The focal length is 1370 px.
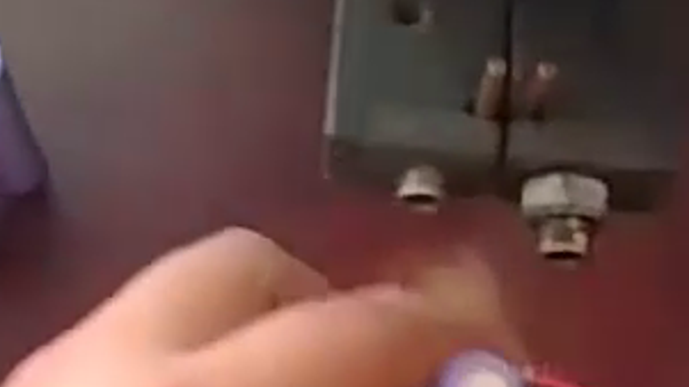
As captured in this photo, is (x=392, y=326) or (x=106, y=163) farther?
(x=106, y=163)

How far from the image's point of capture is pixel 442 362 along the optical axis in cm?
23.4

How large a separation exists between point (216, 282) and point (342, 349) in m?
0.033

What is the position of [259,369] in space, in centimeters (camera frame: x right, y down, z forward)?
(-1.3, 2.7, 21.3)

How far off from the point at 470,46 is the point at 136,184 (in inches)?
6.13

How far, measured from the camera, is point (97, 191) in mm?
359

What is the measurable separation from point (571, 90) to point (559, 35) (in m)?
0.010

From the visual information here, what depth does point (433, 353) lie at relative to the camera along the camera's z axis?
23.3 cm

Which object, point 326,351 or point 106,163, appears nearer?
point 326,351

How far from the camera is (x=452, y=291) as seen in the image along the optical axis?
0.976ft

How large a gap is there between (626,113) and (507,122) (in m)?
0.020

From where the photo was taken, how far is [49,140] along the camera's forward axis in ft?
1.160

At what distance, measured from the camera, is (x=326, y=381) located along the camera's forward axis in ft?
0.715

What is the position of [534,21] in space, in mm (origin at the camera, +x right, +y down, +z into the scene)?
(32, -29, 232)

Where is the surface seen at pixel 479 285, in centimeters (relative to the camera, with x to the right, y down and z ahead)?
(2.9, 2.0, 30.1)

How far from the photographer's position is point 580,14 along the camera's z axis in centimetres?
23.2

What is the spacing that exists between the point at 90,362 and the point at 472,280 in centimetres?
10.6

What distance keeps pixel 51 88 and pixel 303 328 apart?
157 millimetres

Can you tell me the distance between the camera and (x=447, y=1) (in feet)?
0.761

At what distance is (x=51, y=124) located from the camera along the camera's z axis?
354mm
